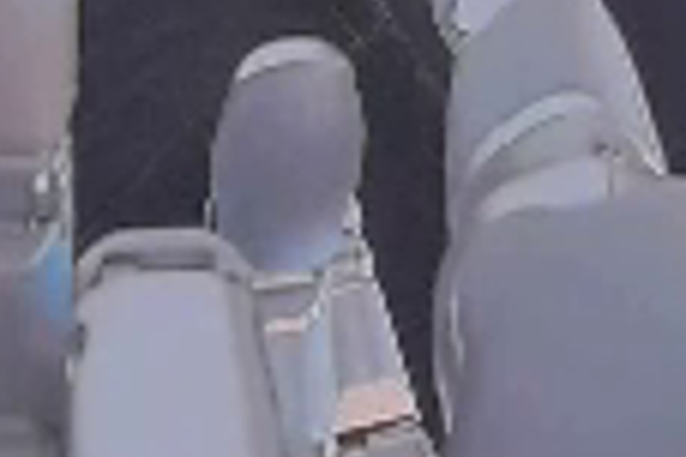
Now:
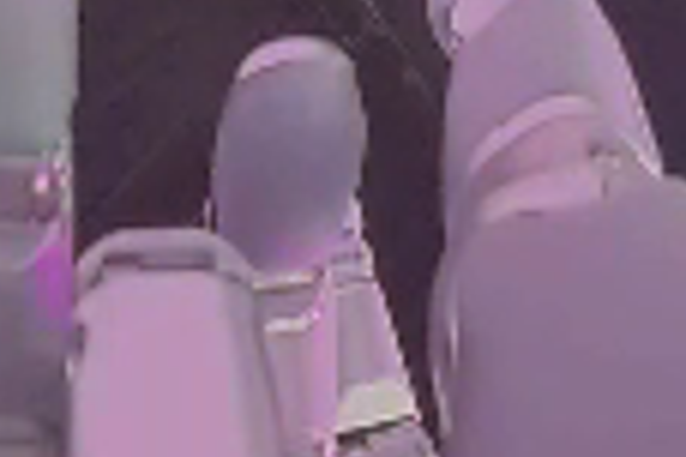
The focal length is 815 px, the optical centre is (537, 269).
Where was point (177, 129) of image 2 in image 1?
[189, 127]
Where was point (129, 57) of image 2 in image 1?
[143, 54]
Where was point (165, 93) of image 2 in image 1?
[179, 89]
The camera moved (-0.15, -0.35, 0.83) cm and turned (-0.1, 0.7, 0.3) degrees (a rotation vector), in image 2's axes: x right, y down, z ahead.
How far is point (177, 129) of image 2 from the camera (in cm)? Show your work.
Same point in image 1: (189, 127)
Lens distortion: too large to triangulate
Depth ≈ 75.9 cm
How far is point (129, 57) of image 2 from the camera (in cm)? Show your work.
Same point in image 1: (143, 54)
Lens distortion: too large to triangulate
Depth ≈ 72.1 cm
